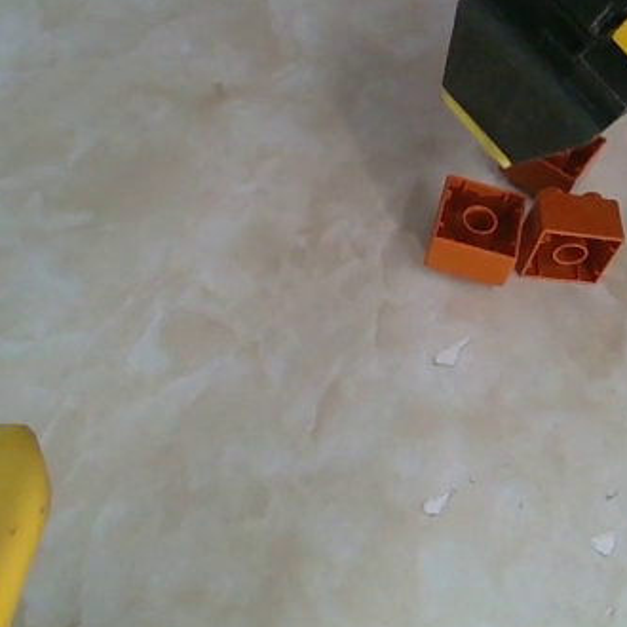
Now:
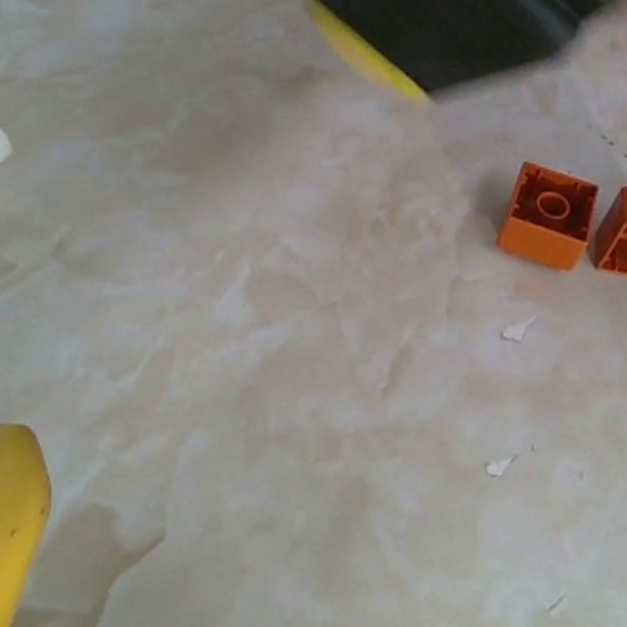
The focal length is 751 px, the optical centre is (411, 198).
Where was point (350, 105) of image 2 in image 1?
[265, 122]
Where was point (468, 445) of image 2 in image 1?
[403, 484]
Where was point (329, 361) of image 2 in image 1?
[252, 407]
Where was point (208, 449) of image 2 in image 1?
[124, 517]
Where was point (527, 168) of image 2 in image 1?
[451, 181]
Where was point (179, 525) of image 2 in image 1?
[96, 606]
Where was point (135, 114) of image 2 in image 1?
[31, 150]
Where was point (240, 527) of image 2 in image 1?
[163, 600]
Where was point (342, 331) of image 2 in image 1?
[265, 372]
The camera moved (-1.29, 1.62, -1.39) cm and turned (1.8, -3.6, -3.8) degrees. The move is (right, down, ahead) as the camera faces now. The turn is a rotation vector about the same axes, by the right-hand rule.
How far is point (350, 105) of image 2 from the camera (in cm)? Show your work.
In image 1: (265, 122)
Lens distortion: small
Without the rotation = (265, 122) rotated by (-1.8, 3.6, 3.8) degrees = (318, 139)
Disparity in y = 139 − 105 = 34 px
Pixels from centre = 139 − 198 = -59 px
Depth = (focal length × move down − pixels from centre × move ahead) ÷ disparity = (751 × 1.62 − (-59) × (-1.39)) ÷ 34 = (1216.62 − 82.01) ÷ 34 = 1134.61 ÷ 34 = 33.4 cm
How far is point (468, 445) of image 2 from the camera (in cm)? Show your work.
In image 1: (403, 484)
Lens distortion: small
Without the rotation = (403, 484) rotated by (-1.8, 3.6, 3.8) degrees = (430, 512)
Disparity in y = 512 − 445 = 67 px
Pixels from centre = 512 − 198 = 314 px
Depth = (focal length × move down − pixels from centre × move ahead) ÷ disparity = (751 × 1.62 − 314 × (-1.39)) ÷ 67 = (1216.62 − (-436.46)) ÷ 67 = 1653.08 ÷ 67 = 24.7 cm
